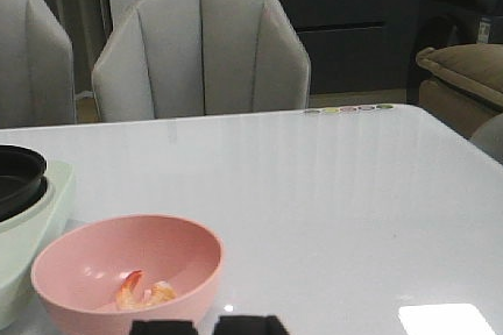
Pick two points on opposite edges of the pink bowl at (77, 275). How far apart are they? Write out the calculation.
Actual size ≈ 12.8 cm
Opposite edges: (45, 309), (220, 244)
Size in the image = √((220 − 45)² + (309 − 244)²) = 187 px
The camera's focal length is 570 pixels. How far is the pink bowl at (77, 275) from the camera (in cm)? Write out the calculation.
Distance from the camera = focal length × actual size / size in the image = 570 × 12.8 / 187 = 39.0 cm
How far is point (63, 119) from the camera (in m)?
1.712
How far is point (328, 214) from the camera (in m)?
0.567
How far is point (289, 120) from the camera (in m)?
0.848
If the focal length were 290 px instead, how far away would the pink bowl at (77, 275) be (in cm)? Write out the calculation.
Distance from the camera = focal length × actual size / size in the image = 290 × 12.8 / 187 = 19.9 cm
